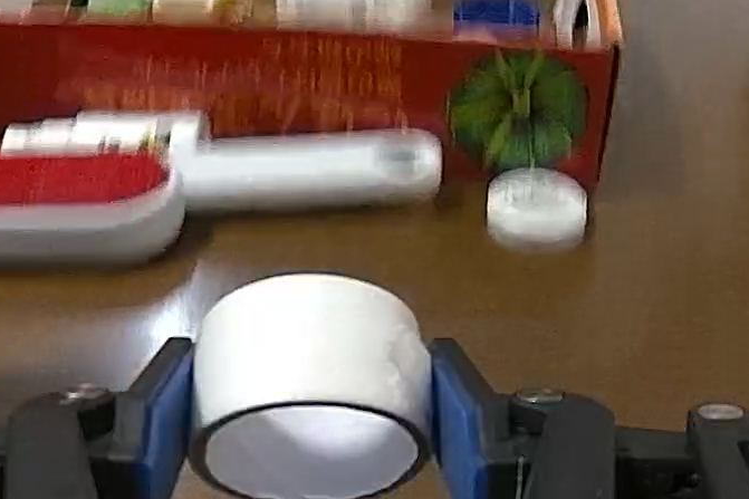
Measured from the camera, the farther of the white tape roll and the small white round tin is the small white round tin.
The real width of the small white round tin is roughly 4.1 cm.
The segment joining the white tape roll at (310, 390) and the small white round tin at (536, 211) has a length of 22.3 cm.
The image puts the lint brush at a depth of 30.0 cm.
